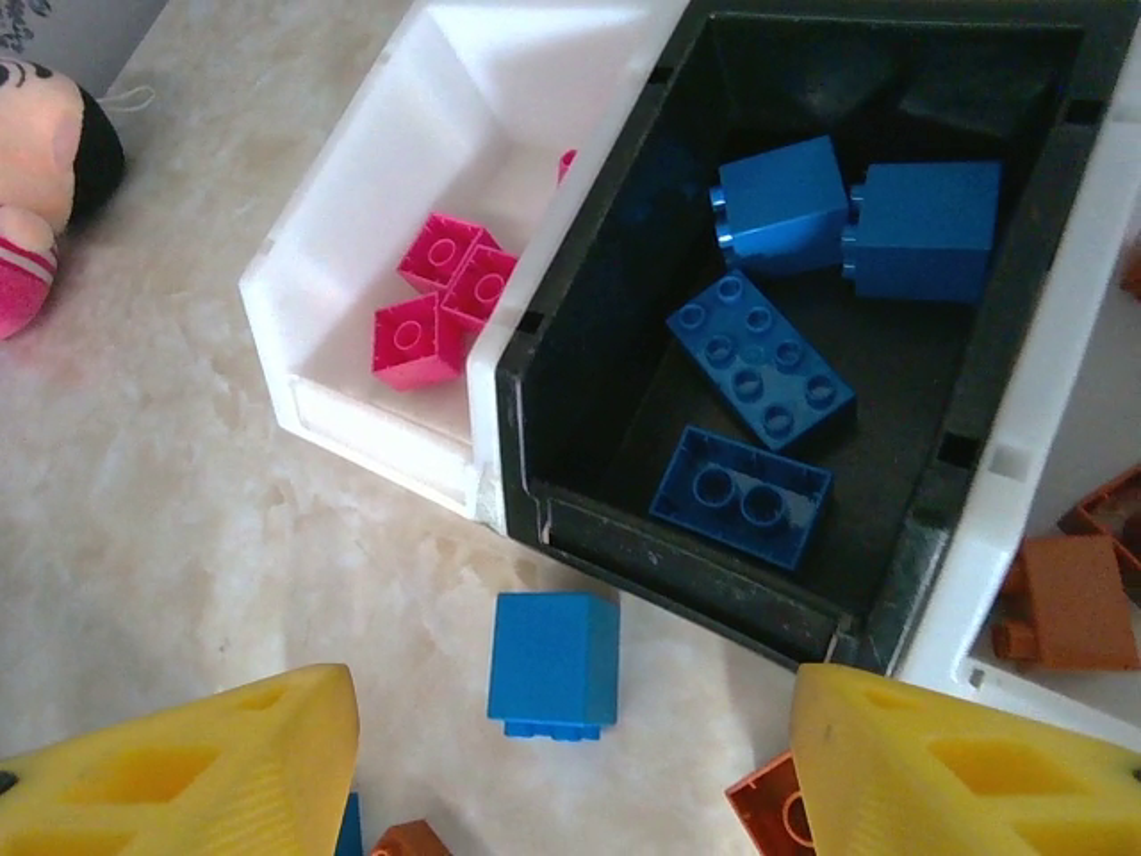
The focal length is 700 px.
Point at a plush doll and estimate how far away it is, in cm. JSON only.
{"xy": [61, 152], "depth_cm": 41.3}
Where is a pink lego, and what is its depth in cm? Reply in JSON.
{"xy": [418, 339], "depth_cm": 28.7}
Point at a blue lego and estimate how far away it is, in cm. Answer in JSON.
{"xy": [557, 641], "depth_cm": 21.3}
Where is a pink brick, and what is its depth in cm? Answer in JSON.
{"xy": [473, 295], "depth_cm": 29.3}
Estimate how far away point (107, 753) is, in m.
0.067
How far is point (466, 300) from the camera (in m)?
0.291
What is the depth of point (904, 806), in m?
0.064
